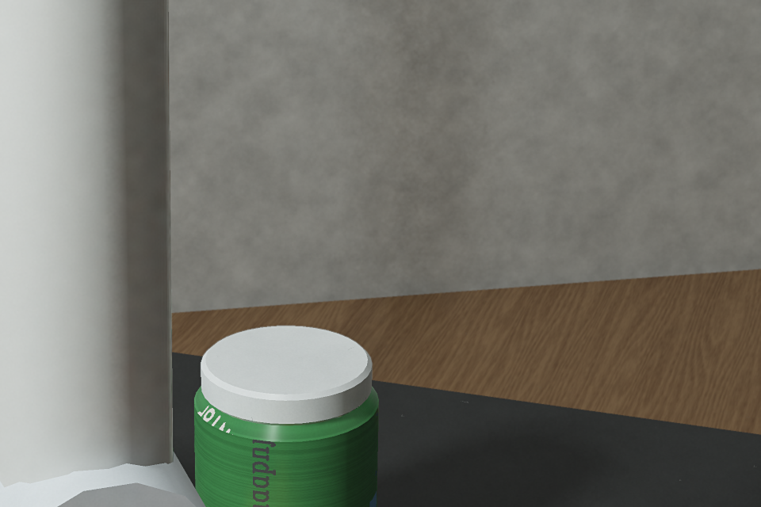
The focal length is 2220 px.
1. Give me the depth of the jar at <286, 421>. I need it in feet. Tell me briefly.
Approximately 3.1ft.
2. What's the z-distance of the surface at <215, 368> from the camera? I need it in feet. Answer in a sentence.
The surface at <215, 368> sits about 3.2ft away.
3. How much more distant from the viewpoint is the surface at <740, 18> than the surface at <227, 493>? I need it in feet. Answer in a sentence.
I'd say 8.6ft.
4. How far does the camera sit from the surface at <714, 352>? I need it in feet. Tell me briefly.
Approximately 11.3ft.
